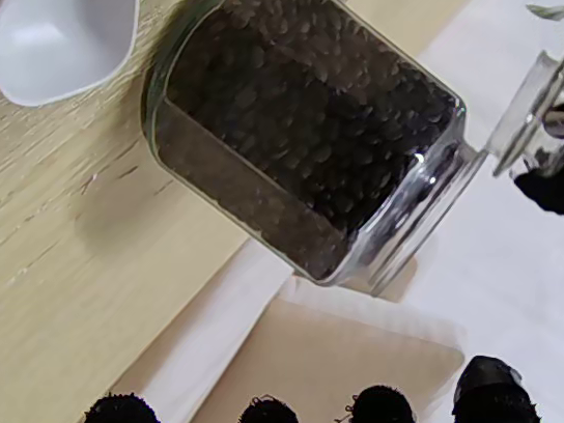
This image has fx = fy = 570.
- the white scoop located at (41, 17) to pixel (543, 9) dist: 35.9 inches
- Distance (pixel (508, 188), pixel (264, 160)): 21.6 inches
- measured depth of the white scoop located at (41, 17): 7.0 inches
